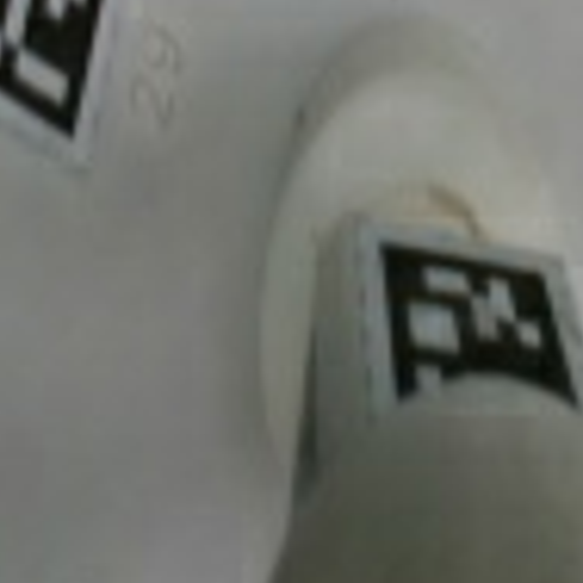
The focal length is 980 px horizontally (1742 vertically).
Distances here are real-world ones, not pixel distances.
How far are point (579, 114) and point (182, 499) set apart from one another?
7.6cm

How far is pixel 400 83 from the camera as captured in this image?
13.2cm

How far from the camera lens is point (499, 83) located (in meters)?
0.16

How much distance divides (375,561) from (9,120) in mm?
100

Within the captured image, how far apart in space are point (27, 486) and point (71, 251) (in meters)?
0.02

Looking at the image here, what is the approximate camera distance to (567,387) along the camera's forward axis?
3.96 inches

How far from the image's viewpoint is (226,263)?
0.17 meters

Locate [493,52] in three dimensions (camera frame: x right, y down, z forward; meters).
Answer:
(0.032, -0.022, 0.155)

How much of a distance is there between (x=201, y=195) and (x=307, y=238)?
0.104 feet

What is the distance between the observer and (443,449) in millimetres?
87

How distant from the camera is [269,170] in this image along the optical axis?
162 millimetres

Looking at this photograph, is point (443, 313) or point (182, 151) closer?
point (443, 313)

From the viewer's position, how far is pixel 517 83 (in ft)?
0.51

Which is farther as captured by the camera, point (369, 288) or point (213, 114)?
point (213, 114)

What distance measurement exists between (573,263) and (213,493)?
65mm

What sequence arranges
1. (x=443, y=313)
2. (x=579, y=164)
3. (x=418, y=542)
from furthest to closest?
1. (x=579, y=164)
2. (x=443, y=313)
3. (x=418, y=542)

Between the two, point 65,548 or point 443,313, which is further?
point 65,548

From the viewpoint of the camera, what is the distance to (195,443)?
0.17 m

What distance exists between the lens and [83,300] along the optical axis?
168 mm

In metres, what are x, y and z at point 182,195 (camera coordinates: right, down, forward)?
(-0.017, -0.009, 0.164)

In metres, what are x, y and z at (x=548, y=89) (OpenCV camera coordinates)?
(0.042, -0.019, 0.156)

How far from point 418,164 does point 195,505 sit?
59mm

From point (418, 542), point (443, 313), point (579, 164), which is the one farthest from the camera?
point (579, 164)
